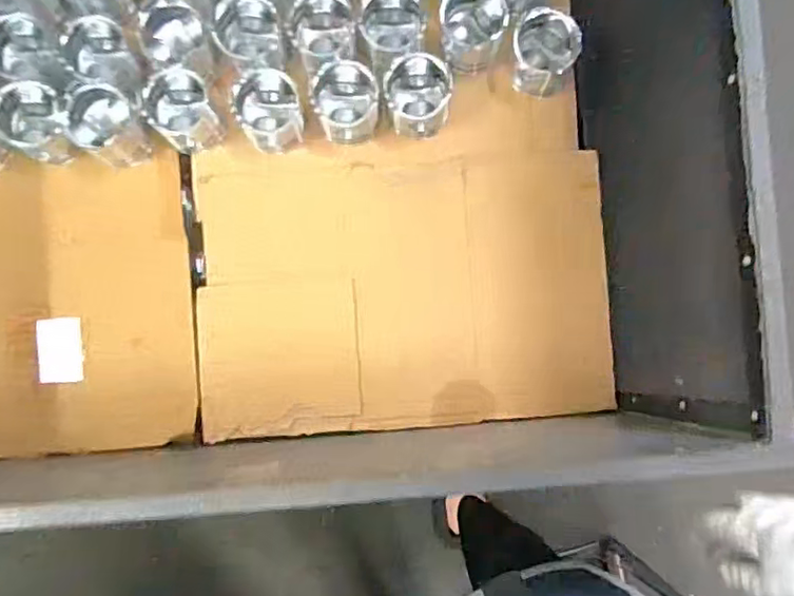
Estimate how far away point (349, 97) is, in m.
0.846
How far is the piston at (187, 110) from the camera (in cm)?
87.9
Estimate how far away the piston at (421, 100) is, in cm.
88.5
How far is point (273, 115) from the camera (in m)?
0.845
